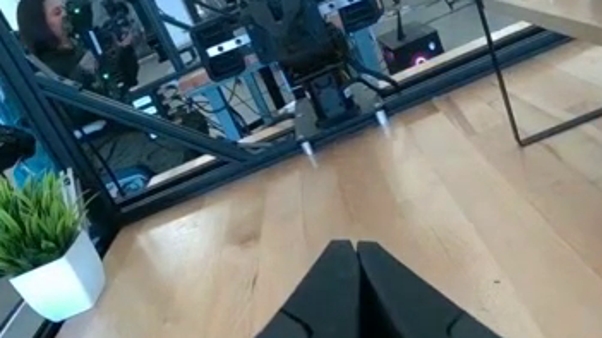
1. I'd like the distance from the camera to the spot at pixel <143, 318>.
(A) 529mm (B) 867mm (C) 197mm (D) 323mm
A
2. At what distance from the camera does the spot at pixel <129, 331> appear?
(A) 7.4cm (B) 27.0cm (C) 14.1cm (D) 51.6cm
D
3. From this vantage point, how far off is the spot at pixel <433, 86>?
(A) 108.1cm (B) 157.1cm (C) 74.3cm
C
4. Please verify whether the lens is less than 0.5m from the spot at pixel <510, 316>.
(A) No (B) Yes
B
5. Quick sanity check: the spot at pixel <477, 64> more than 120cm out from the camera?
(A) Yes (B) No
B
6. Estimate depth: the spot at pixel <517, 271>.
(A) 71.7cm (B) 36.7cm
B
